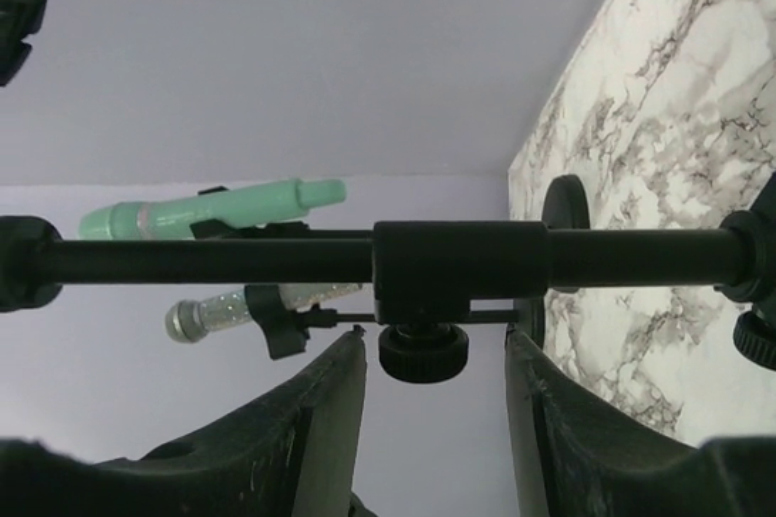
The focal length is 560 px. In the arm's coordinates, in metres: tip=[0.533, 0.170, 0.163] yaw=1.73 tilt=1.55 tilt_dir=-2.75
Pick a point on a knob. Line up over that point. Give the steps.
Knob: at (427, 351)
Spot straight below the gripper: right of the picture
Gap right in the picture ≈ 0.016 m (as if seen from straight overhead; perspective puts the point's pixel left of the landing spot)
Gap up in the picture ≈ -0.008 m
Picture right, in the arm's axes = (cos(yaw), sin(yaw)) = (cos(1.73), sin(1.73)) = (-0.159, 0.987)
Picture up, in the arm's axes = (-sin(yaw), cos(yaw)) = (-0.987, -0.159)
Move = gap right × picture right + gap up × picture up = 0.016 × (-0.159, 0.987) + (-0.008) × (-0.987, -0.159) = (0.005, 0.017) m
New position = tip + move = (0.533, 0.170) + (0.005, 0.017) = (0.538, 0.187) m
Distance to move = √(0.005² + 0.017²) = 0.018 m
Lined up already (within 0.02 m)? 0.018 < 0.02, so yes
